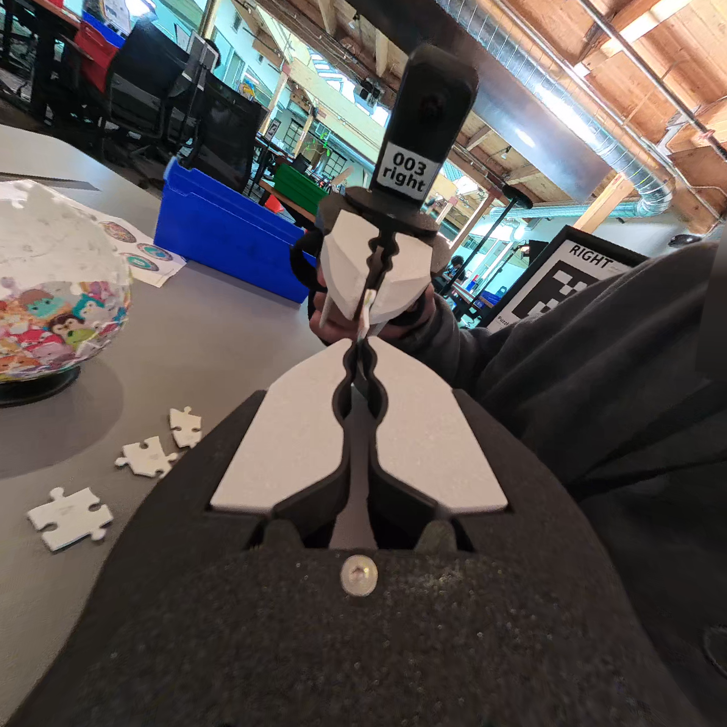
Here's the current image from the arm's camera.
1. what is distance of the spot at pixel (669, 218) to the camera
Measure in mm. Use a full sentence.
Seen from the camera, the spot at pixel (669, 218) lies at a depth of 4220mm.
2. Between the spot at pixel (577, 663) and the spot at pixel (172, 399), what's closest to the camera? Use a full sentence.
When the spot at pixel (577, 663) and the spot at pixel (172, 399) are compared by distance to the camera, the closer is the spot at pixel (577, 663).
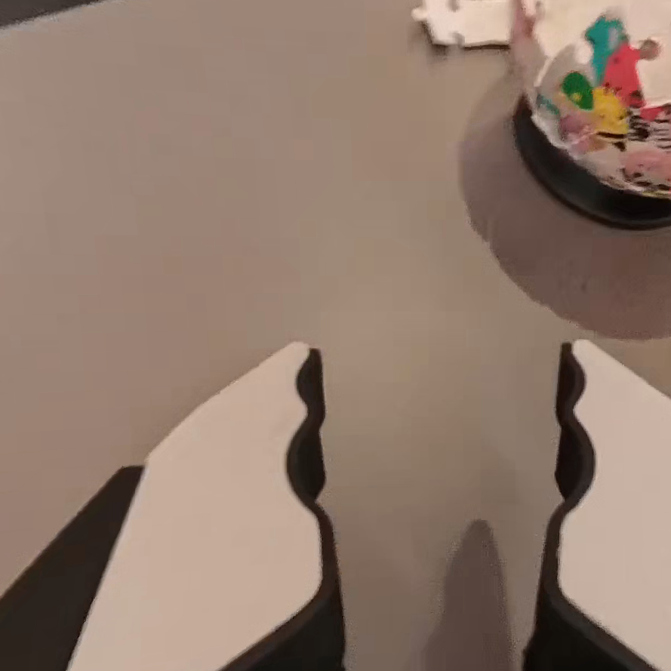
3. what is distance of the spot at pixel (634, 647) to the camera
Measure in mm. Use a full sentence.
Seen from the camera, the spot at pixel (634, 647) lies at a depth of 57mm.
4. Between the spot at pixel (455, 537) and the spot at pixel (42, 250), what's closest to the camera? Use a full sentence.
When the spot at pixel (455, 537) and the spot at pixel (42, 250) are compared by distance to the camera, the closer is the spot at pixel (455, 537).
